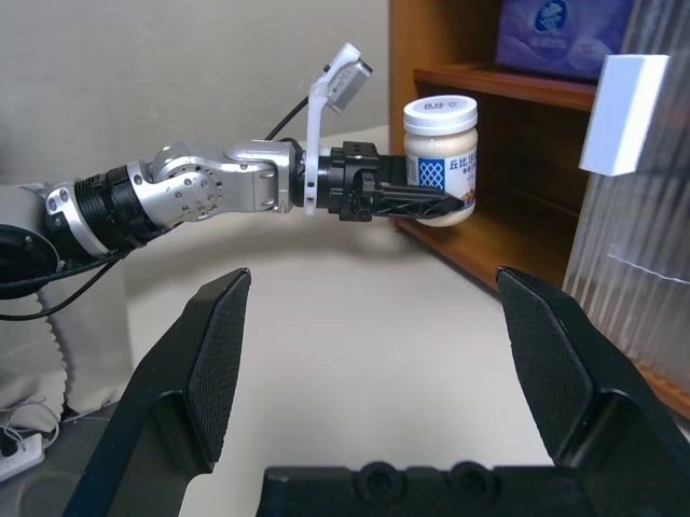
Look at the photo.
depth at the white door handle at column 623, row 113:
20.0 cm
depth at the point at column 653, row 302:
24.2 cm
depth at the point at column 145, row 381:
6.8 cm
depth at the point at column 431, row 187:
33.4 cm
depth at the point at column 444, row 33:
35.7 cm
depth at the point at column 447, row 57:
36.8 cm
